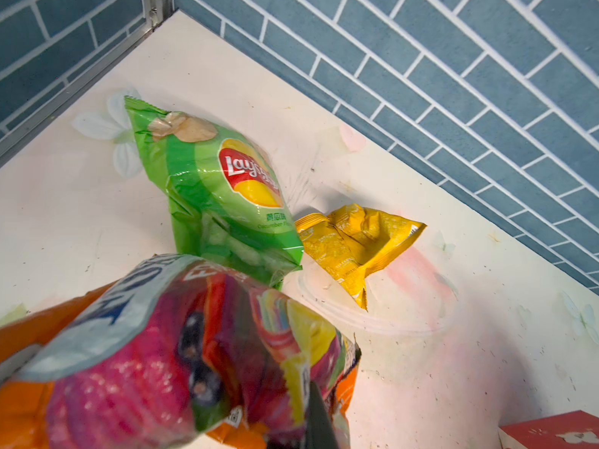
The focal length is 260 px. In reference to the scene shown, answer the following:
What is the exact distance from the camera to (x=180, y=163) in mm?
200

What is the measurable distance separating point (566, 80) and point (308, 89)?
339mm

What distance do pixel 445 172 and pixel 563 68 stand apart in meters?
0.184

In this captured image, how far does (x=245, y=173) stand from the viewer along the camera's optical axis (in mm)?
217

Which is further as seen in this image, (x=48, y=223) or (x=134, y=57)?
(x=134, y=57)

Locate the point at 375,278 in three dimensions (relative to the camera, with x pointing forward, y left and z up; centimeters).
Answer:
(34.4, -10.3, -7.0)

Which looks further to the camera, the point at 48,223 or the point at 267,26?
the point at 267,26

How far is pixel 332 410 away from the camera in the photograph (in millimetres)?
88

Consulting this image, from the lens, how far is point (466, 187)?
1.593 feet

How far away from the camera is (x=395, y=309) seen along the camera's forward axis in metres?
0.338

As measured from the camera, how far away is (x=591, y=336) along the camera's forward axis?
1.606ft

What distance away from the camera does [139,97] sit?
31.6 centimetres

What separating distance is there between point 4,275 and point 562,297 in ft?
2.721

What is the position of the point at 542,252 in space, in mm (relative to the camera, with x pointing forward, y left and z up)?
(540, -516, -57)

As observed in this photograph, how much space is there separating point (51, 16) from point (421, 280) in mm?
545

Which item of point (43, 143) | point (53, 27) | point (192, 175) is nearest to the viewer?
point (192, 175)

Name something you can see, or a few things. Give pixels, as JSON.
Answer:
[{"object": "orange packet", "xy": [180, 352]}]

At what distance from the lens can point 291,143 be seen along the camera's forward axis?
14.94 inches
